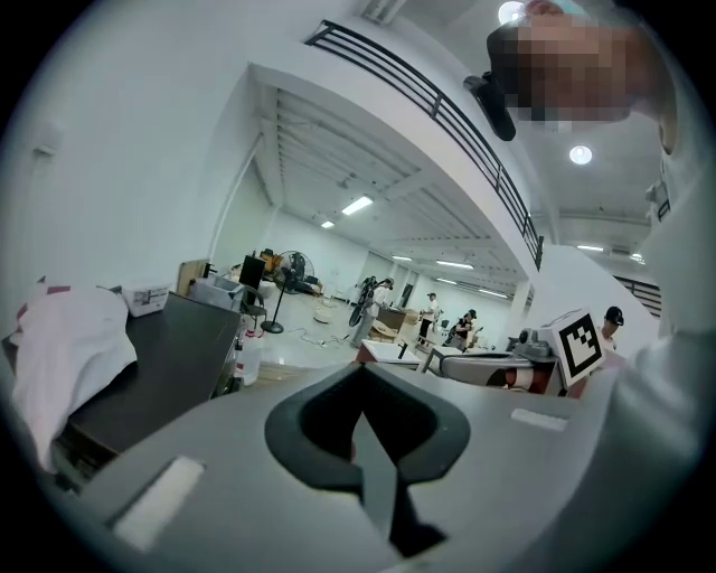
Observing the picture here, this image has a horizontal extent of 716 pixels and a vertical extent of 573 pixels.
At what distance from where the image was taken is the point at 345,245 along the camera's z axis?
535.0cm

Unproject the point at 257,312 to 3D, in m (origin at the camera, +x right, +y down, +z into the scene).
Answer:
(-1.440, 0.477, 2.153)

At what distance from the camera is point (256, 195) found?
2937mm

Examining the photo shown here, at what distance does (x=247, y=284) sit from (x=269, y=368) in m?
1.761

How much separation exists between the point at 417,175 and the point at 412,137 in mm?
729

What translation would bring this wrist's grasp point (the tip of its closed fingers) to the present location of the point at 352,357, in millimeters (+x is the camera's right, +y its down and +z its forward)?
(-121, 1266, 2570)

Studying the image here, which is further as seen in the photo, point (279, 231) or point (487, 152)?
point (279, 231)

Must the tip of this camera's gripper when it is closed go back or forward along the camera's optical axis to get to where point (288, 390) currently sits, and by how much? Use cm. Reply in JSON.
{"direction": "back", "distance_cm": 4.4}

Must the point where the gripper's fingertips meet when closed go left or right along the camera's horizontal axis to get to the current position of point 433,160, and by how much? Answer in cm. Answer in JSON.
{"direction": "right", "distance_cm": 65.3}

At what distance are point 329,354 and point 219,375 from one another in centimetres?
246.5

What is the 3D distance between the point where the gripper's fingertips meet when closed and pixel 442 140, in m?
1.962

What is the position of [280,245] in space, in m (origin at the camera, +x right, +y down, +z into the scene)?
(-2.487, -1.052, 4.947)

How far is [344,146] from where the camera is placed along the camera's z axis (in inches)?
70.13

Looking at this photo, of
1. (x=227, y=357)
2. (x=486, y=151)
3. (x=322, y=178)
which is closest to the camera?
(x=227, y=357)

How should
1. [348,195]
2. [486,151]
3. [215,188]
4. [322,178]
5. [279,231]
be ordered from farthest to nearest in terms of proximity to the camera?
1. [279,231]
2. [348,195]
3. [322,178]
4. [486,151]
5. [215,188]

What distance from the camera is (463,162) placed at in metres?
1.406

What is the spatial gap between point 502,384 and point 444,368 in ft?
0.221

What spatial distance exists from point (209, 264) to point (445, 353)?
3.318 m

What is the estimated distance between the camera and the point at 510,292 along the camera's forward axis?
4181mm

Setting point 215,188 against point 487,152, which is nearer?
point 215,188

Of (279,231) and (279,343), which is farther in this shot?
(279,231)

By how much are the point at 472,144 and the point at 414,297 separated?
429.8 cm

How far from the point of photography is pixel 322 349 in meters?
2.599

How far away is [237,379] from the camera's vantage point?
0.456 m

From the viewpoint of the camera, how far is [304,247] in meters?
5.149

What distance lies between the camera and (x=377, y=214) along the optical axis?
3.633 metres

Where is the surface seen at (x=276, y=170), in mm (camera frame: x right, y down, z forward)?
(-1566, -2056, 2684)
